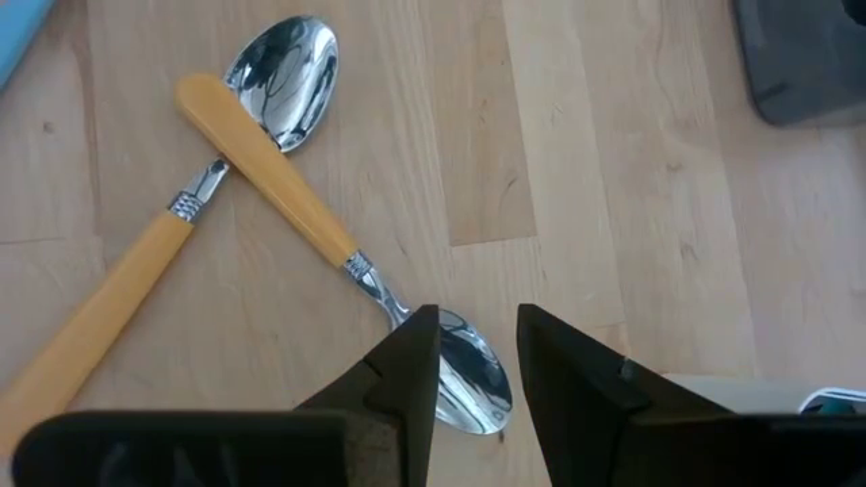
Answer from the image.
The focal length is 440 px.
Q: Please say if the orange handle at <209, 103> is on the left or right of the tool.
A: Should be left.
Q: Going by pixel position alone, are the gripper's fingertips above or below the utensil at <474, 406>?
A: In the photo, the gripper's fingertips are above the utensil at <474, 406>.
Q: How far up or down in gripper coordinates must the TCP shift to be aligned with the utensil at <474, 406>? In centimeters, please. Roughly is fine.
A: It's 7cm down.
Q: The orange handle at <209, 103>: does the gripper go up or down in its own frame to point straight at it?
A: It's up.
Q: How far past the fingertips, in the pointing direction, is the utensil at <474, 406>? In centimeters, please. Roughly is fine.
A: Around 5cm to go.
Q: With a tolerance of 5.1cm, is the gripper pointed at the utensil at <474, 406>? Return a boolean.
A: False
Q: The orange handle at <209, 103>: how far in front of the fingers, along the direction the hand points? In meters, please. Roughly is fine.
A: That'd be 0.08m.
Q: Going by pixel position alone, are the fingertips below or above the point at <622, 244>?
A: The fingertips appear below the point at <622, 244> in the image.
